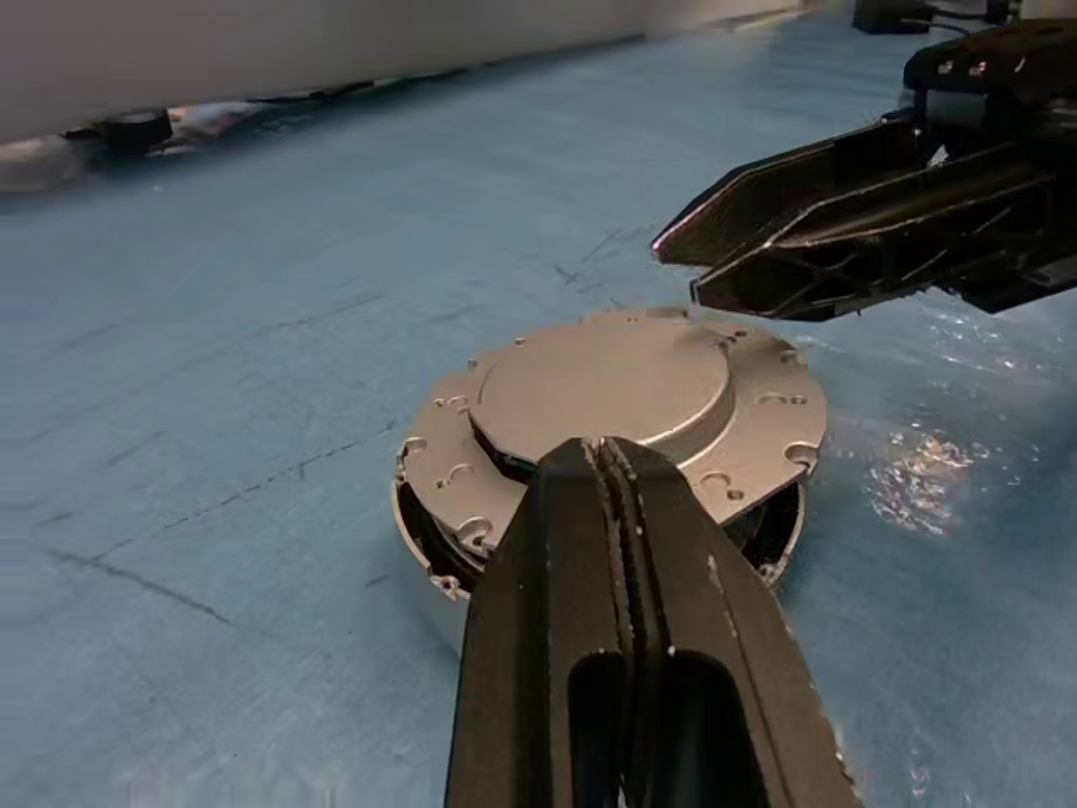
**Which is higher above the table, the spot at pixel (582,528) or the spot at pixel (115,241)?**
spot at pixel (582,528)

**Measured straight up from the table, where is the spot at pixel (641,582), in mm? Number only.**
82

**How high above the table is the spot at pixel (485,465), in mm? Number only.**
45

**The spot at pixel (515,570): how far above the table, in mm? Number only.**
83

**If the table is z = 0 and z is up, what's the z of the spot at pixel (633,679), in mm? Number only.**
79

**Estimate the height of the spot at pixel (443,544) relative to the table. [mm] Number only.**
35

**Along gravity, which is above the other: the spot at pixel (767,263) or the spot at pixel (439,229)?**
spot at pixel (767,263)

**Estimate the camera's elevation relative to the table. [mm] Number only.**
138

